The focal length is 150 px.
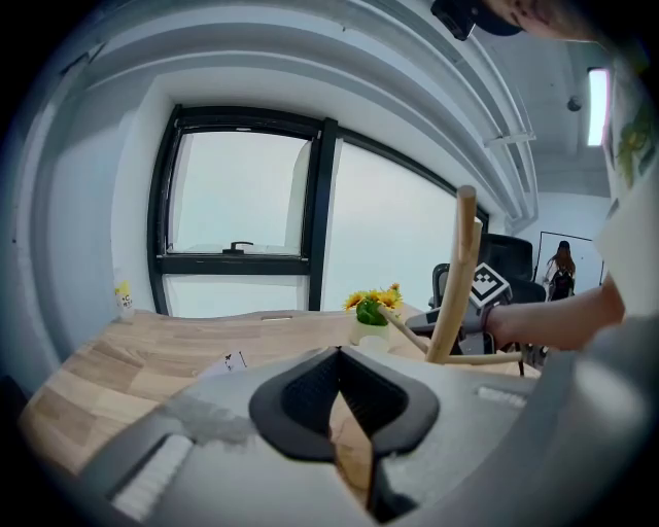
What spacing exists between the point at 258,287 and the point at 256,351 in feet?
1.70

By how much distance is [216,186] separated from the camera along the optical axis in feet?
2.20

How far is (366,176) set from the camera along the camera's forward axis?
3.182 feet

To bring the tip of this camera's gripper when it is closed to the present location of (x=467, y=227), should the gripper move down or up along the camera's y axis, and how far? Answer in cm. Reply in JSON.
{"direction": "up", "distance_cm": 8.2}

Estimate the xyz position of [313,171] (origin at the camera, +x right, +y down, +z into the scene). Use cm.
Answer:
(-10.5, -52.8, 78.8)

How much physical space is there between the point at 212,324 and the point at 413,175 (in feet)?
5.28

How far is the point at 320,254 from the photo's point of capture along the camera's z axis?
2.833 feet

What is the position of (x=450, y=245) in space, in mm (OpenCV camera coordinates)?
(1305, -224, 1472)

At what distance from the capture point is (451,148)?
823 millimetres

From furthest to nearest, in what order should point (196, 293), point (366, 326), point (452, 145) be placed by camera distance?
point (452, 145) → point (196, 293) → point (366, 326)

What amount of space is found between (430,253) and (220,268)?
5.467 feet

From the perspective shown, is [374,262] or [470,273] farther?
[374,262]

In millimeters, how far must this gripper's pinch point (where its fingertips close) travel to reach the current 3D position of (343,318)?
538

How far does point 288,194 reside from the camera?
0.82m

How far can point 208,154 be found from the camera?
0.60 meters

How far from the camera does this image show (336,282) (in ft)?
3.42

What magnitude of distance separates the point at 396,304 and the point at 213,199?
993mm

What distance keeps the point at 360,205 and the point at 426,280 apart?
101.2 centimetres

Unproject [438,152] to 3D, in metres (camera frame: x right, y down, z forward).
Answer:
(0.753, -0.806, 0.836)

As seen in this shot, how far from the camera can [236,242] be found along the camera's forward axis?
778 millimetres

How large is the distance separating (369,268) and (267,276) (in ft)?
2.28

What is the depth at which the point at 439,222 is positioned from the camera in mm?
1331

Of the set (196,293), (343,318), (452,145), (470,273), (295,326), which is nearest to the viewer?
(470,273)

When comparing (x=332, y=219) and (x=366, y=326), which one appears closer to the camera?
(x=366, y=326)

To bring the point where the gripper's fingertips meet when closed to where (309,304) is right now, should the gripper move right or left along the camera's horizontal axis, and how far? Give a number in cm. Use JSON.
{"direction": "left", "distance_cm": 14.3}

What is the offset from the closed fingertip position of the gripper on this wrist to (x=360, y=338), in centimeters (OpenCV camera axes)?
(7.7, 16.5, 32.8)

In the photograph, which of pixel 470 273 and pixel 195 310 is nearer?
pixel 470 273
